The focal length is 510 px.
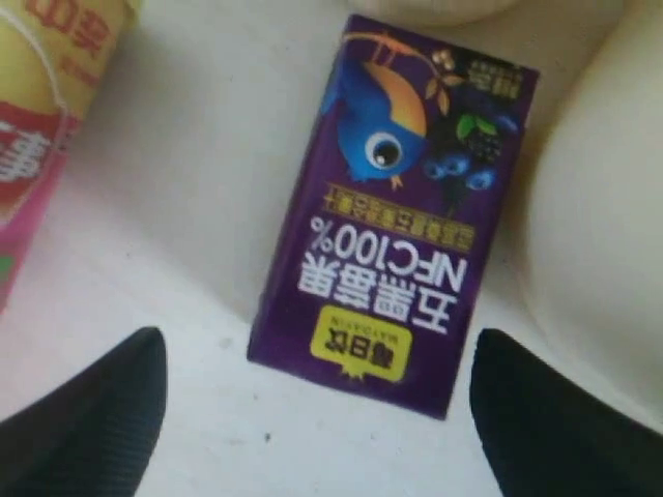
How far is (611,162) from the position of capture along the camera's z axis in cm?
13.9

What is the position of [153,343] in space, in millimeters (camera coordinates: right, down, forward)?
(-36, 24, 106)

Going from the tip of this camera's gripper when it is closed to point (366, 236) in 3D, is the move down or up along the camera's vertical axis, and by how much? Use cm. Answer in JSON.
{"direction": "up", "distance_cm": 3.0}

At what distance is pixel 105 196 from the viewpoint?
0.15m

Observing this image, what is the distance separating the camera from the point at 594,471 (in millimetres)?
70

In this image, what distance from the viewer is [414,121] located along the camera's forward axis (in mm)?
116

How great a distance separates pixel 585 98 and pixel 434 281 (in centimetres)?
7.2

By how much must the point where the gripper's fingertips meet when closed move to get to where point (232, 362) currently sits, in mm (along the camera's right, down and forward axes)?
(-27, 7, 25)

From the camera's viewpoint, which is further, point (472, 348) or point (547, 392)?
point (472, 348)

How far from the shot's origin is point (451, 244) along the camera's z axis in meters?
0.11

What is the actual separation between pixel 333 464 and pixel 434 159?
9.0 centimetres

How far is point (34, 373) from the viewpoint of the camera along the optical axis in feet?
0.47

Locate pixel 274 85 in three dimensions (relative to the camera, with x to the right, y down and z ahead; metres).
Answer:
(-0.016, -0.041, 0.149)

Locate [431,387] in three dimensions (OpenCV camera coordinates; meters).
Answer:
(0.022, 0.036, 0.113)

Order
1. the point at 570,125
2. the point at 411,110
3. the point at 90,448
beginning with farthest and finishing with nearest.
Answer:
the point at 570,125, the point at 411,110, the point at 90,448

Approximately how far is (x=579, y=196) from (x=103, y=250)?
0.13 meters

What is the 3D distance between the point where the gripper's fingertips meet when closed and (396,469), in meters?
0.05

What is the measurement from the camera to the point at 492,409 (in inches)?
4.16

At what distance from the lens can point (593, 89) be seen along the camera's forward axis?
0.464ft

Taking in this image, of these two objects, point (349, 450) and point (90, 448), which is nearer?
point (90, 448)

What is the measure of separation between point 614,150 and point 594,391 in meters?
0.07

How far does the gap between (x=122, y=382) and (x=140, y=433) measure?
14 mm

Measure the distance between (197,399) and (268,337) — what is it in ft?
0.15

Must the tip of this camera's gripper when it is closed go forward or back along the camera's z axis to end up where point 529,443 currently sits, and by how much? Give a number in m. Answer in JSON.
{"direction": "back", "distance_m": 0.030}

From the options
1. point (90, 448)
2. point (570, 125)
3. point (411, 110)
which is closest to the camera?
point (90, 448)

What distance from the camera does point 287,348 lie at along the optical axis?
114 millimetres

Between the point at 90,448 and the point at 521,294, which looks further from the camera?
the point at 521,294
